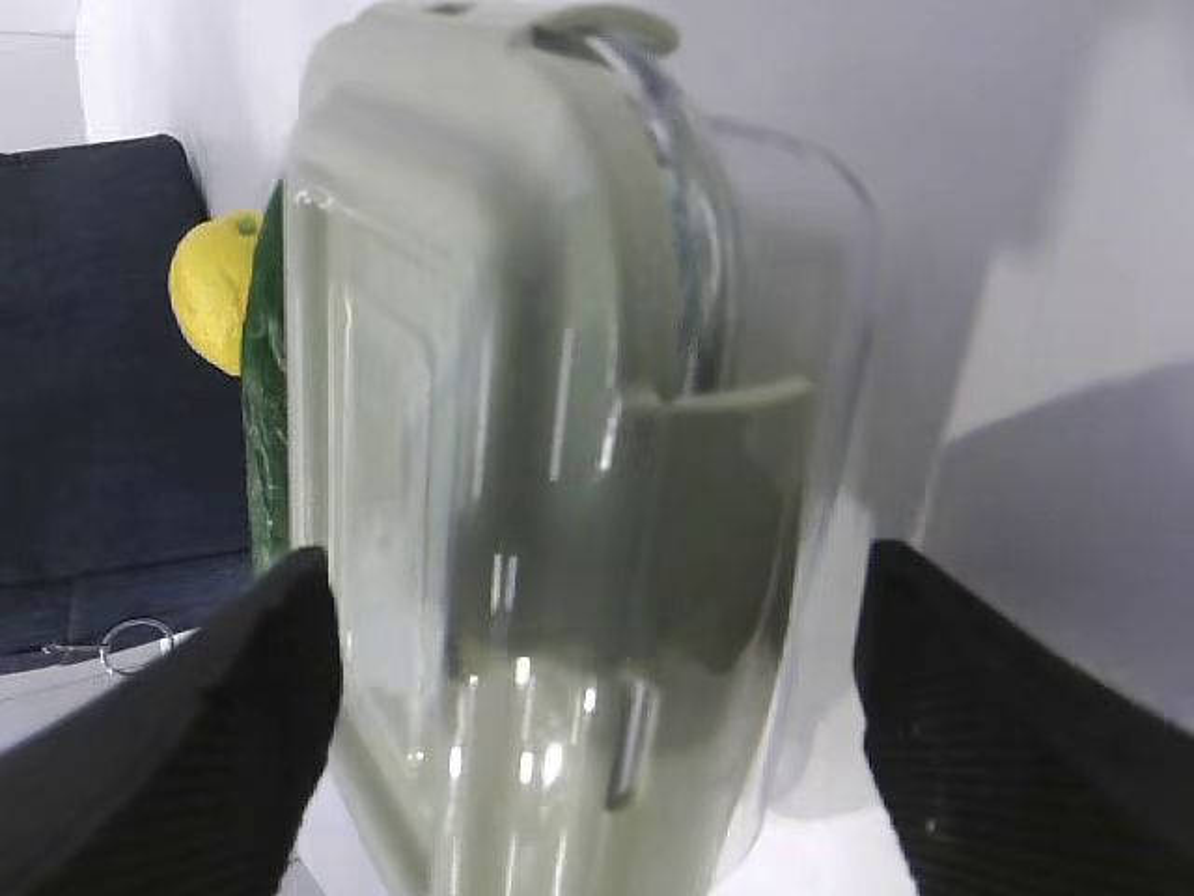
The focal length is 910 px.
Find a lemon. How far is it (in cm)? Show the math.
Position in the image: (213, 256)
Endpoints: (200, 356), (219, 219)
Size in the image = √((219 − 200)² + (356 − 219)²) = 138 px
True size ≈ 5.2 cm
Depth = focal length × true size ÷ size in the image = 910 × 5.2 ÷ 138 = 34.3 cm
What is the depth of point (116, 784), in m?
0.068
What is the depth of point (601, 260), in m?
0.087
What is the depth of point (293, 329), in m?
0.157
